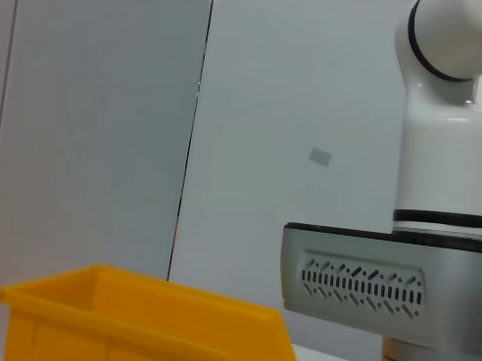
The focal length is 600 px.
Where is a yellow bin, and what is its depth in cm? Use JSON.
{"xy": [82, 324], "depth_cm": 42.1}
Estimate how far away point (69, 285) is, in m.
0.519
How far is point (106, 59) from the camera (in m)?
0.678
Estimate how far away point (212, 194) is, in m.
0.924
